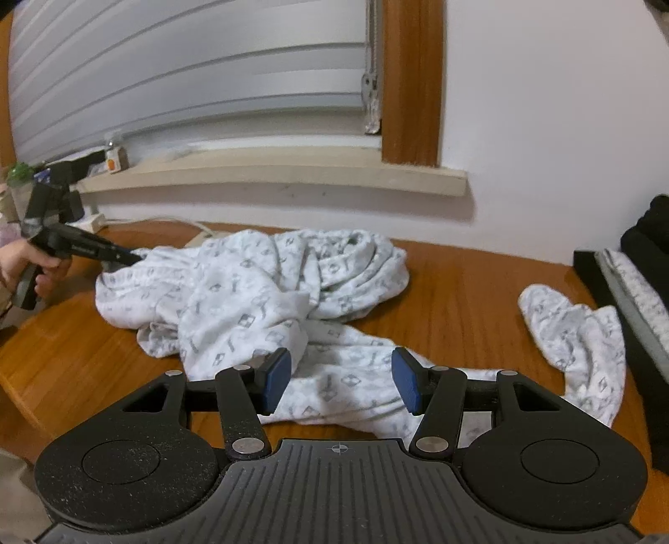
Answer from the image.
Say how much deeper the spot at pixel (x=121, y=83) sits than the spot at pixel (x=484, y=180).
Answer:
Approximately 68mm.
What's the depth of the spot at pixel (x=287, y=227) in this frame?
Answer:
Approximately 469mm.
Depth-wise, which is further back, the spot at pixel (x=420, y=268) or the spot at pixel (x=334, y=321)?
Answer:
The spot at pixel (x=420, y=268).
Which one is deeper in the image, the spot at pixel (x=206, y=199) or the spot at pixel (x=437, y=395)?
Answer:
The spot at pixel (x=206, y=199).
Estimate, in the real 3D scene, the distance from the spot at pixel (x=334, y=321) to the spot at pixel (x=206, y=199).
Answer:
Approximately 340mm.
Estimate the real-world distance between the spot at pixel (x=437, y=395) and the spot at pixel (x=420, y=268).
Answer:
Approximately 309mm.
